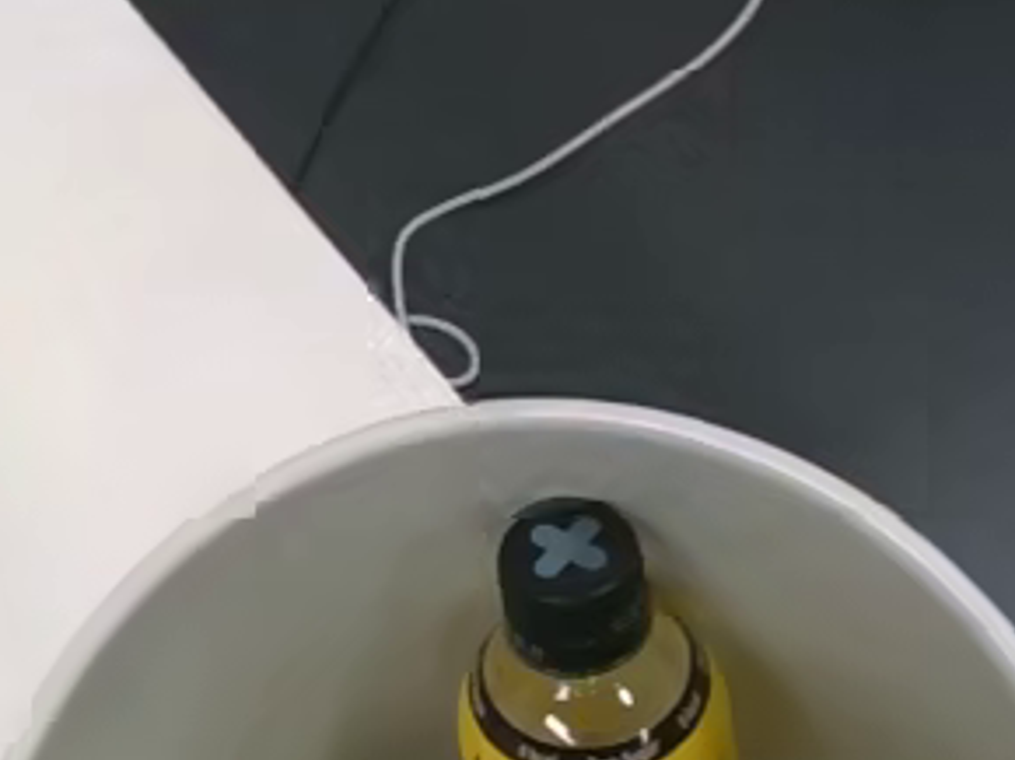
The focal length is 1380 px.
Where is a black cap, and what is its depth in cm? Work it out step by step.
Position in the image: (565, 583)
Edges: (559, 497), (586, 670)
Size in pixels = √((586 - 559)² + (670 - 497)²) = 175 px
Real size ≈ 3.6 cm
Depth = focal length × real size / size in pixels = 1380 × 3.6 / 175 = 28.4 cm
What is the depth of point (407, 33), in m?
1.53
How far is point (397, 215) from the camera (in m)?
1.43
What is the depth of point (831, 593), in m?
0.27
